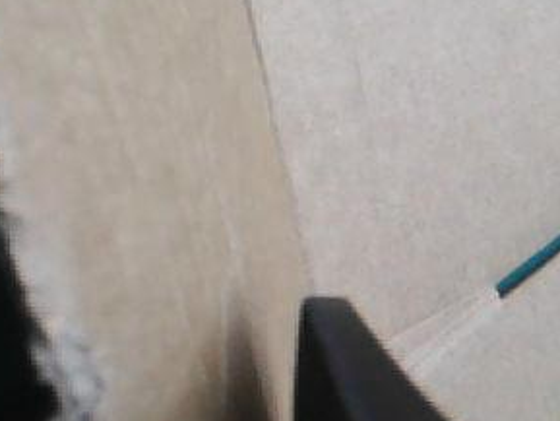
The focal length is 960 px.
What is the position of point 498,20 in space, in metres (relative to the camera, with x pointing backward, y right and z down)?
(-0.213, 0.048, -0.042)

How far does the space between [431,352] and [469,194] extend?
0.035m

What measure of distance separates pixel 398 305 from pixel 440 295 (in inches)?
0.56

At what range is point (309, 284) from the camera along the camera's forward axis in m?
0.180

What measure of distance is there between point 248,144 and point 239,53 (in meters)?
0.015

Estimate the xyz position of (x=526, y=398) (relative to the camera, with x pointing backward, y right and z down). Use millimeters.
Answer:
(-238, 58, 44)

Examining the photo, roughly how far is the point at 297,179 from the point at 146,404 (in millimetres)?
89

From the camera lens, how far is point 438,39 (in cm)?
20.0

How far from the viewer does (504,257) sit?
226 mm

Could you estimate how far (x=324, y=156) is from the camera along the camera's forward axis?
0.591 ft

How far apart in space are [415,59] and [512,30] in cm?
3.4

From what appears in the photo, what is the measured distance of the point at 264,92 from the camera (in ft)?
0.550

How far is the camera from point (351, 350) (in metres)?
0.103

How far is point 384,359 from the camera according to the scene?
102mm

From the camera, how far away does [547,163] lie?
23.3cm

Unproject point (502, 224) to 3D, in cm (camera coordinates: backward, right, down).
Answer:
(-22.3, 5.0, 0.3)

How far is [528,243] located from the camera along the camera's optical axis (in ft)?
0.760
